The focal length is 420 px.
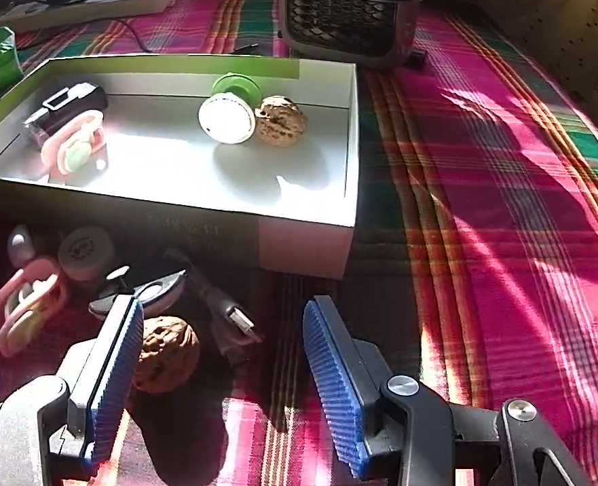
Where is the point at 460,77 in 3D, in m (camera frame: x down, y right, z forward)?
(-0.142, 0.151, 0.336)

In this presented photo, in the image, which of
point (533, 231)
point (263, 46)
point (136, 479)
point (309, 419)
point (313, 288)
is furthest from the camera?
point (263, 46)

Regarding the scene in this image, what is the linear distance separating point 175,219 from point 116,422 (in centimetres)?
10.4

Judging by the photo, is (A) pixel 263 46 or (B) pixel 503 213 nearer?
(B) pixel 503 213

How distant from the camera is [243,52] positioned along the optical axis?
1.103 ft

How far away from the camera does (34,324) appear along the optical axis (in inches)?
5.87

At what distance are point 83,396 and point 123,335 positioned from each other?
2.4 centimetres

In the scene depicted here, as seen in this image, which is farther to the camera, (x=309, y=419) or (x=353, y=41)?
(x=353, y=41)

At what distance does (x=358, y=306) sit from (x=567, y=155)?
219mm

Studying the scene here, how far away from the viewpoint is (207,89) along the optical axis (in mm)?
280

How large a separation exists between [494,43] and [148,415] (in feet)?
1.614

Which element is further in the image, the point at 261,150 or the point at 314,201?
the point at 261,150

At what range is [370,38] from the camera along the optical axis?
11.68 inches

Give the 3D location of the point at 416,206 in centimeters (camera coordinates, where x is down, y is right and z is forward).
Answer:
(-1.9, 6.5, 22.4)

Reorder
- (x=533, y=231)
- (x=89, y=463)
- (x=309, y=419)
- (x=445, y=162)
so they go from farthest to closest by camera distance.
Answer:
(x=445, y=162), (x=533, y=231), (x=309, y=419), (x=89, y=463)

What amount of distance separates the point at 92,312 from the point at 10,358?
0.161 feet

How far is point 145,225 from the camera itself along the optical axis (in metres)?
0.175

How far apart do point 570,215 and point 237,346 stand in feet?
0.703

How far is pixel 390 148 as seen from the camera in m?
0.256

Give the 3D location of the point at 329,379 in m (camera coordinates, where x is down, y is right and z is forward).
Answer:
(0.033, 0.008, 0.097)

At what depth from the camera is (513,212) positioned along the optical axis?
0.224 m

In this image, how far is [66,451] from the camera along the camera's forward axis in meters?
0.060

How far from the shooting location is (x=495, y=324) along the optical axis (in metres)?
0.176
